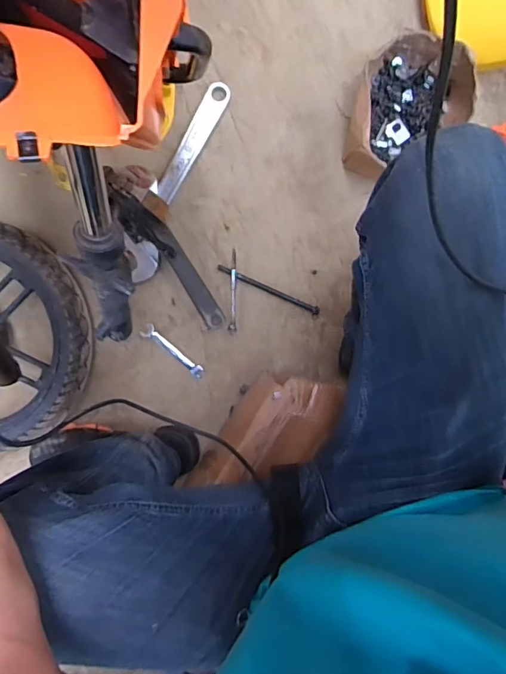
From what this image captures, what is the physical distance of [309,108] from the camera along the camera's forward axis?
771mm

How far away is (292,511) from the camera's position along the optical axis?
47.1 cm

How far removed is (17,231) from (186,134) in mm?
310

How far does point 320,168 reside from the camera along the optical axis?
77.7 centimetres

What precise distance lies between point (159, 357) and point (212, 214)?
262 mm

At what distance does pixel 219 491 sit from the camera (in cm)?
49.3

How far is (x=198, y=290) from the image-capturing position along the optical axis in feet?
2.550

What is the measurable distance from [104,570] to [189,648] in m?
0.100

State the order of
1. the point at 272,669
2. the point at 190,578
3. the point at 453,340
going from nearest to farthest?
the point at 272,669, the point at 453,340, the point at 190,578

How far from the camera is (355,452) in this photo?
18.83 inches

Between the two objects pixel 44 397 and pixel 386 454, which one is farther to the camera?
pixel 44 397

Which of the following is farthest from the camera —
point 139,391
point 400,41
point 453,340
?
point 139,391

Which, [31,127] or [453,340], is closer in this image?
[31,127]

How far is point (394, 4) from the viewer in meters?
0.751

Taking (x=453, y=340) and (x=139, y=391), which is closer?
(x=453, y=340)

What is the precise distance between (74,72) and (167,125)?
27.8 cm

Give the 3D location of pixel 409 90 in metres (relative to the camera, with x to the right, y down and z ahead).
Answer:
(0.258, -0.408, 0.760)

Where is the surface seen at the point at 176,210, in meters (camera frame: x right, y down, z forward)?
(-0.130, -0.215, 0.781)

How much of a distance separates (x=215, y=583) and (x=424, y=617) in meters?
0.222

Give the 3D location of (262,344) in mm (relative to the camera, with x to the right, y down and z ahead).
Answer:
(17, 13, 806)

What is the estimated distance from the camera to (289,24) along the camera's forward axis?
75.8cm

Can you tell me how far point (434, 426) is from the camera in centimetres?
41.3
